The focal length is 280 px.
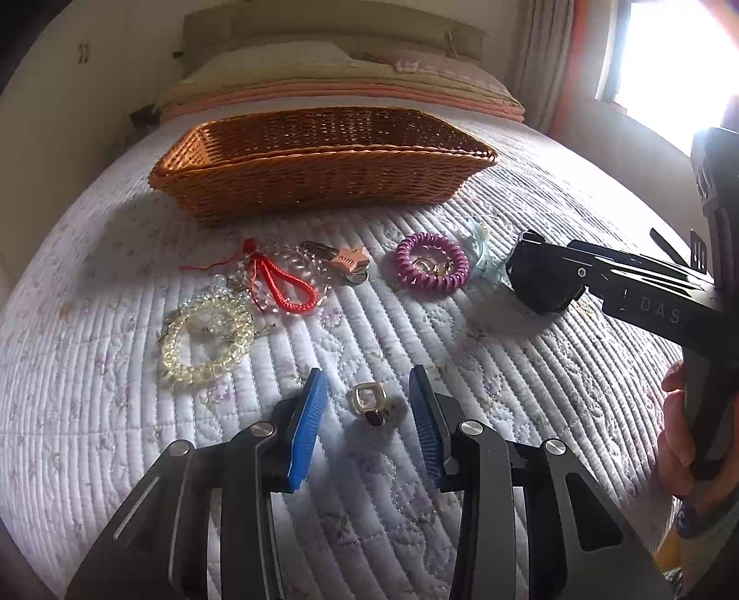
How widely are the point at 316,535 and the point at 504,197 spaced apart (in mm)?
355

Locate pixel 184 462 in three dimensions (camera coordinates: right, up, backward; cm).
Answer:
(-5.0, -4.2, -5.6)

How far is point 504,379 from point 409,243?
10.8cm

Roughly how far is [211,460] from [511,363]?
0.15 m

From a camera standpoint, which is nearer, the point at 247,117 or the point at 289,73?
the point at 247,117

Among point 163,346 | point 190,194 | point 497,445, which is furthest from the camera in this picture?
point 190,194

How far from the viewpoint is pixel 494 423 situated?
12.0cm

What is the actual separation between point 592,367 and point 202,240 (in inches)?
11.74

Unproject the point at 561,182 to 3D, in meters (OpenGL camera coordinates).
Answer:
(0.372, 0.240, -0.421)

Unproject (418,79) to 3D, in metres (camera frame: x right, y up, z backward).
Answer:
(0.207, 0.972, -0.925)

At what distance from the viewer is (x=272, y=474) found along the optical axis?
61 millimetres

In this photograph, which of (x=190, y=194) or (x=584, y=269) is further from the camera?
(x=190, y=194)

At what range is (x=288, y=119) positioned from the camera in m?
0.27

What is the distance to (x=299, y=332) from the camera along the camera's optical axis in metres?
0.15

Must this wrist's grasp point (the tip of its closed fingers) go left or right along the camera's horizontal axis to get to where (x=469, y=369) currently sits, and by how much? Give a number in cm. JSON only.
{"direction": "right", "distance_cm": 5.3}

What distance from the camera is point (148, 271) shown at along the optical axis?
0.16m

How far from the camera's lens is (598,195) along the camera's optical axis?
0.45 meters

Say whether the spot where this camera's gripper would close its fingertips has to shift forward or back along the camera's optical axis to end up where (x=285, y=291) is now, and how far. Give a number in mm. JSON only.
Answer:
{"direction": "forward", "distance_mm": 32}

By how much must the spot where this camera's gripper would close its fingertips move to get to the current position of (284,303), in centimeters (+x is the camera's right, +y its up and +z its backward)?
(-4.5, 3.6, -1.5)

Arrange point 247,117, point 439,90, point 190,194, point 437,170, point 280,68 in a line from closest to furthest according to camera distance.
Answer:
point 190,194
point 437,170
point 247,117
point 280,68
point 439,90

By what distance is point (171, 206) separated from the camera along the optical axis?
0.742ft

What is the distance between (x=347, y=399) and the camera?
0.12m

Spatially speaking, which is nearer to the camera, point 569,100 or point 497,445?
point 497,445

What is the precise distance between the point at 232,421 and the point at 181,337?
6.1 centimetres

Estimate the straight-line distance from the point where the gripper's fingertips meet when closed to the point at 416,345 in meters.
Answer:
0.03

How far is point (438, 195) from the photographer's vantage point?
0.794ft

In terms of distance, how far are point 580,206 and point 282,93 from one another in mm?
1038
